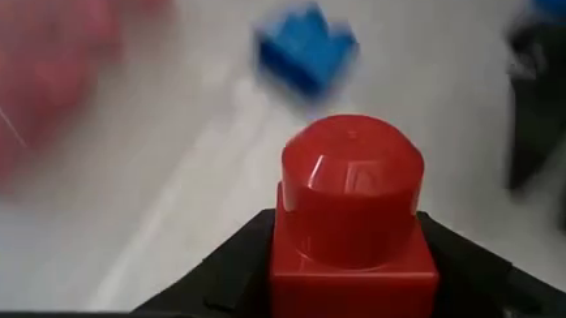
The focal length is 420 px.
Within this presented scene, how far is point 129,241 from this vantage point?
25.4 cm

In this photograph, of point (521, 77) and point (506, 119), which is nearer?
point (521, 77)

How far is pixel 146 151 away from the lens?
0.913ft

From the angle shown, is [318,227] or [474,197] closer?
[318,227]

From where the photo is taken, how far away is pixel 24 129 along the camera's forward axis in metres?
0.249

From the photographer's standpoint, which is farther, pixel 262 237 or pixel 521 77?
pixel 521 77

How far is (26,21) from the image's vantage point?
0.207 metres

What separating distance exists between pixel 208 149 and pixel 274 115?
54mm

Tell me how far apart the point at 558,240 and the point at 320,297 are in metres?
0.295

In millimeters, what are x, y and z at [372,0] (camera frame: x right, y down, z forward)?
(77, -136, 360)

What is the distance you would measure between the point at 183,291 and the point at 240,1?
31.1 cm

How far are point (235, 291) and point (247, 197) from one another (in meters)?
0.212

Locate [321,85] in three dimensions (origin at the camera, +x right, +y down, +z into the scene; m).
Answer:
(0.027, -0.052, 0.299)

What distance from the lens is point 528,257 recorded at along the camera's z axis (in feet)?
0.951

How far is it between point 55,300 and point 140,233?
2.22 inches

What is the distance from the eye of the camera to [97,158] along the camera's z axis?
271mm

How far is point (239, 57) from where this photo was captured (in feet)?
1.043

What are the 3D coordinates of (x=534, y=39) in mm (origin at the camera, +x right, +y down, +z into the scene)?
(147, -70, 243)

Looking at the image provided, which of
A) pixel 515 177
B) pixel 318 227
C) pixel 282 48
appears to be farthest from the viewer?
pixel 282 48

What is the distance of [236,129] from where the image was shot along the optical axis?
294 millimetres

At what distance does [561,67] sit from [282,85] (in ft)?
0.581

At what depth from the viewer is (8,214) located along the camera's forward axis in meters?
0.249

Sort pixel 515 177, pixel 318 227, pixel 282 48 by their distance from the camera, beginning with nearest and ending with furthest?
pixel 318 227, pixel 515 177, pixel 282 48
